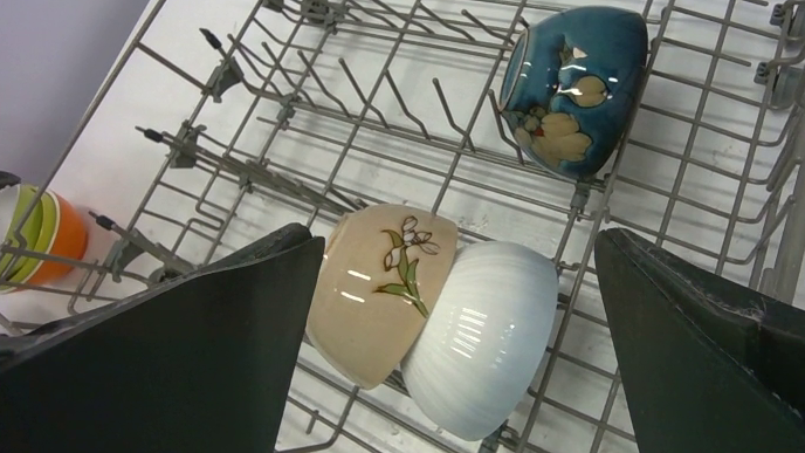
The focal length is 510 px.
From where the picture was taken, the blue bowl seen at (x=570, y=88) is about 30.2 centimeters away.
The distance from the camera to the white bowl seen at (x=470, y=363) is 26.2 centimeters.
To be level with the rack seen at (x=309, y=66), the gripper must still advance 34.5 centimeters.
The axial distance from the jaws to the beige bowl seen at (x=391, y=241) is 7.4 centimeters.
